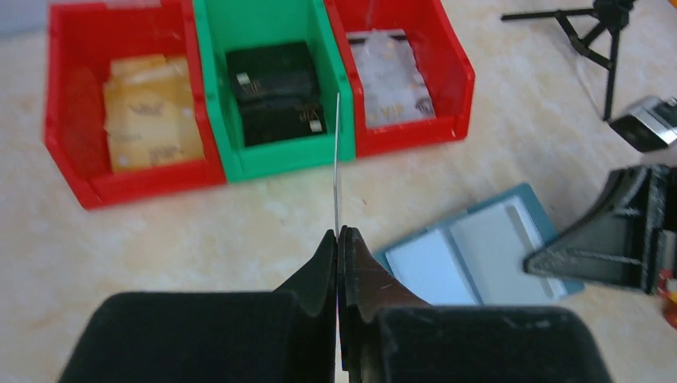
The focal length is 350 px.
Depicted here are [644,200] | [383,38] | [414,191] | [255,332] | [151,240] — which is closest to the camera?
[255,332]

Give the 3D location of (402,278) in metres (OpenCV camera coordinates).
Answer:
(0.053, 0.079, 0.314)

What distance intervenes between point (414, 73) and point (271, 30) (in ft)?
0.55

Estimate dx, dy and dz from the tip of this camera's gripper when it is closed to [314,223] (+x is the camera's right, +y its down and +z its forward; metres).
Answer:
(-0.029, 0.011, 0.187)

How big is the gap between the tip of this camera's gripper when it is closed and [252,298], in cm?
11.6

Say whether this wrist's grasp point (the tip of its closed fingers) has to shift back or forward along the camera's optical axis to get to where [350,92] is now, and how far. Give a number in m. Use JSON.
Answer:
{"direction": "forward", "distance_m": 0.150}

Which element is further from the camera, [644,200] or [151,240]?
[151,240]

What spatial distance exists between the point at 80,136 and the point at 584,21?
61.5cm

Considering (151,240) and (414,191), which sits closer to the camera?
(151,240)

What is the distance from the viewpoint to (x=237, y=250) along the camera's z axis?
32.0 centimetres

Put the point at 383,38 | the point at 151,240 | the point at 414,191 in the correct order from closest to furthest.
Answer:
the point at 151,240 < the point at 414,191 < the point at 383,38

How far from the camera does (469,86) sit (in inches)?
12.97

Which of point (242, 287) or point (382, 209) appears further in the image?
point (382, 209)

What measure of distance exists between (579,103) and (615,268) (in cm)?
24.0

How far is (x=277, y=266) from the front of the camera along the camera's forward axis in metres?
0.32

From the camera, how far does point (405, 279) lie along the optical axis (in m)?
0.31

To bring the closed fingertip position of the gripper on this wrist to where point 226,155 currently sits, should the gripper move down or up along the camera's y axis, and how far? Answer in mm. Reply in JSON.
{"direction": "up", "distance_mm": 50}

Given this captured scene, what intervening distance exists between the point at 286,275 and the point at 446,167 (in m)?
0.20

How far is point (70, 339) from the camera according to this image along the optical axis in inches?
11.03

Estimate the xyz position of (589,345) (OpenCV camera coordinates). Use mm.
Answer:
(23, 14, 31)

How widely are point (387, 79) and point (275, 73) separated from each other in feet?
0.41

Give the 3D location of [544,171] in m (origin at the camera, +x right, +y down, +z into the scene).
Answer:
(0.225, -0.023, 0.386)

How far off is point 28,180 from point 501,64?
533mm

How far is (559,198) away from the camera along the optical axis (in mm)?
376

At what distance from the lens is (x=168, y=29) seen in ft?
1.13

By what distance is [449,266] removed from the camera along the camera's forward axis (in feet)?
1.02

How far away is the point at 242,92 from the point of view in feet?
1.18
